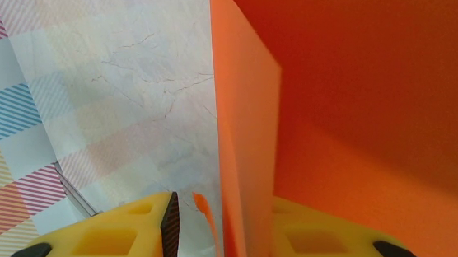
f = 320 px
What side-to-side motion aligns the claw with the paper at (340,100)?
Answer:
right: 4 cm
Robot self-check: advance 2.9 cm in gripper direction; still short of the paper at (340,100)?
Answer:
nope
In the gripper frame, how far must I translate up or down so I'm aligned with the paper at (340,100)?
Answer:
up: 3 cm
